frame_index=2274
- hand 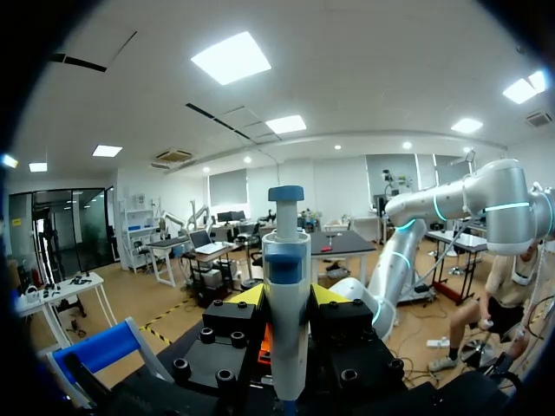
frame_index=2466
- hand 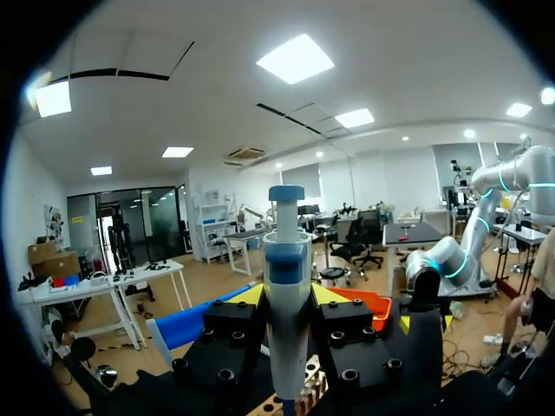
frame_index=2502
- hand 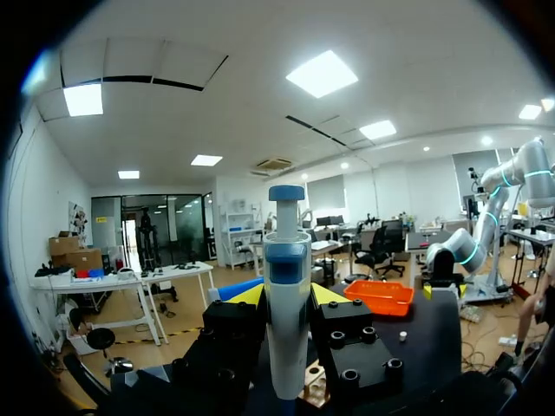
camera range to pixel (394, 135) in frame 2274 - 3.02 m
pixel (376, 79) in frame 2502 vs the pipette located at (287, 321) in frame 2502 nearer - the pipette located at (287, 321) in frame 2502
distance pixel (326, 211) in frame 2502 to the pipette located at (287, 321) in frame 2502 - 6.23 m
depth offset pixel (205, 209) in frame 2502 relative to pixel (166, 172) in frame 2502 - 2.02 m
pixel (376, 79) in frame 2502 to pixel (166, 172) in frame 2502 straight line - 4.67 m
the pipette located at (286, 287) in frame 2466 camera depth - 0.08 m
